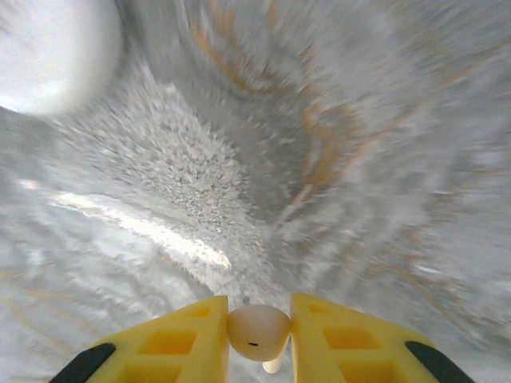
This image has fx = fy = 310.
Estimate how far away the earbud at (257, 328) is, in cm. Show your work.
Physical size ≈ 1.5 cm
Opposite edges: (248, 358), (265, 305)
Size in pixels = √((265 - 248)² + (358 - 305)²) = 56 px
Depth = focal length × physical size / size in pixels = 310 × 1.5 / 56 = 8.3 cm
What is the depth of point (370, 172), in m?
0.114
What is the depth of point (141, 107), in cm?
10.5
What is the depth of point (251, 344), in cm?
8.2
